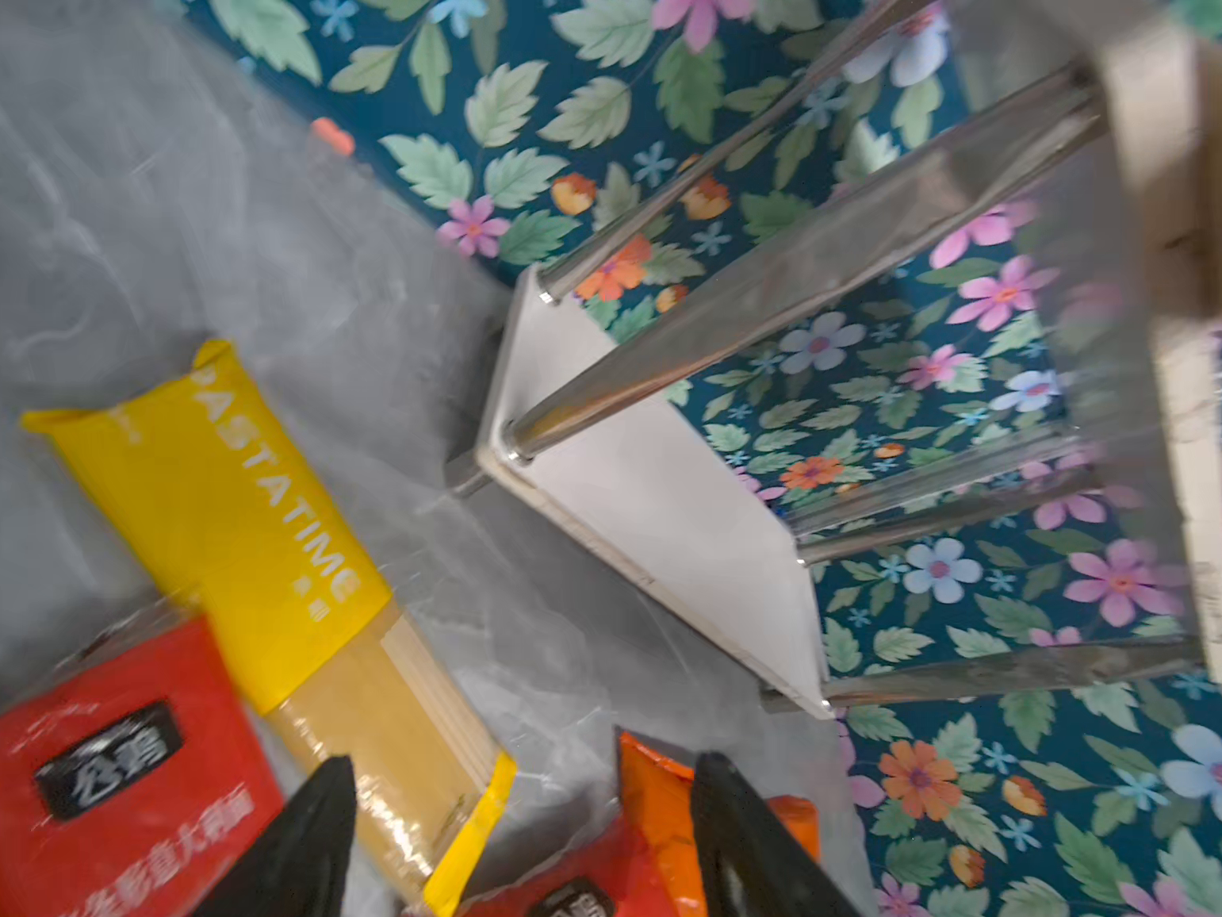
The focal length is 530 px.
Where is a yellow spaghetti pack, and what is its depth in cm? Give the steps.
Position in the image: (187, 464)
Opposite edges: (137, 398), (488, 837)
Span in the image = √((488 - 137)² + (837 - 398)²) = 562 px
Physical span ≈ 26.1 cm
Distance = focal length × physical span / span in the image = 530 × 26.1 / 562 = 24.6 cm
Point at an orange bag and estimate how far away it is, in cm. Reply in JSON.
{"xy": [653, 778], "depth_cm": 38.7}
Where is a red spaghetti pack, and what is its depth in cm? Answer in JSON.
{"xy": [109, 795], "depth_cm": 18.2}
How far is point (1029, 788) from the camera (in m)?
0.652
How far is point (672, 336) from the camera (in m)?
0.261
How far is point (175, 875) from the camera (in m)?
0.188
